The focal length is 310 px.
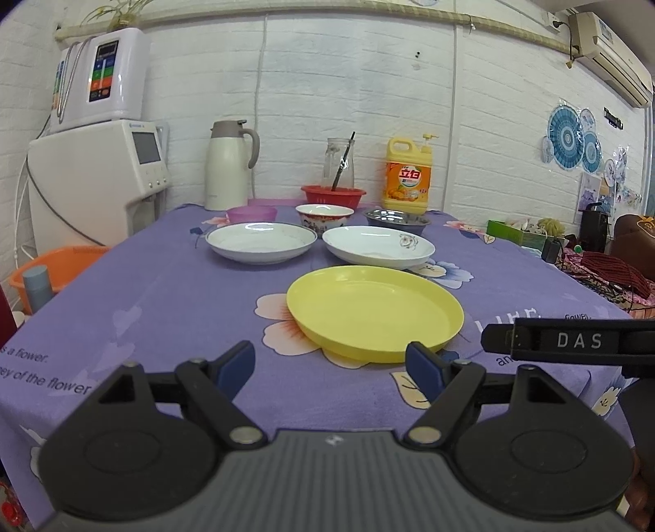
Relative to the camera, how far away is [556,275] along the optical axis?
1.579ft

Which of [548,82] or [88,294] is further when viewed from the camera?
[548,82]

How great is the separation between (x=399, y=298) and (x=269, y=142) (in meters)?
0.73

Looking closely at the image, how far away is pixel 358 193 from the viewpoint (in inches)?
31.96

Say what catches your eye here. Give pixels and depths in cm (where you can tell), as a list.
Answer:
- round yellow plastic plate (374,311): 32.2 cm
- shiny metal bowl (396,219)
- small flower motif (408,241): 53.0 cm
- small translucent purple bowl (251,214)

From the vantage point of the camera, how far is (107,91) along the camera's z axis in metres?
0.53

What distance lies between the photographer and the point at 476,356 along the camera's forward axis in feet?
0.84

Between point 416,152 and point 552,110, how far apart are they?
0.81 metres

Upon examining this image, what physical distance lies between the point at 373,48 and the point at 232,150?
0.57 m

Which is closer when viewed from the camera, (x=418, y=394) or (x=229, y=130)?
(x=418, y=394)

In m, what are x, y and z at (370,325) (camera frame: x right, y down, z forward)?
(0.032, 0.052, 0.296)

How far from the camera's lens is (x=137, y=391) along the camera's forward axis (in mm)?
68

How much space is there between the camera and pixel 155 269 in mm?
380

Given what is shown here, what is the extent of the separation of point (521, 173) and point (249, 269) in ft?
3.84

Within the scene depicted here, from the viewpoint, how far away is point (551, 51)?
2.815 feet

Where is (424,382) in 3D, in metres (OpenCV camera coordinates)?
(0.035, 0.045, 0.115)

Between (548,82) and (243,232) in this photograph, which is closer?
(243,232)

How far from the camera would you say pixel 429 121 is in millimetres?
930
